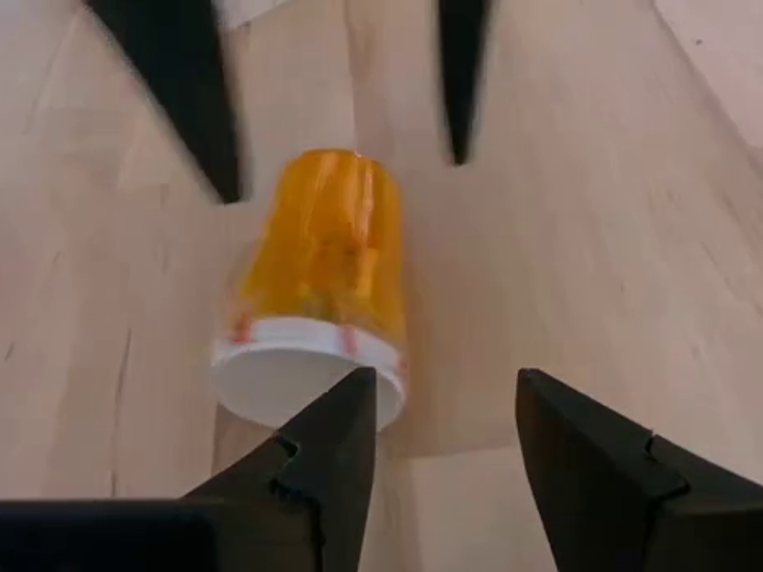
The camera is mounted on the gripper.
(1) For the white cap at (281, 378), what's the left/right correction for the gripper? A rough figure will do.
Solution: 0.03 m to the left, more or less.
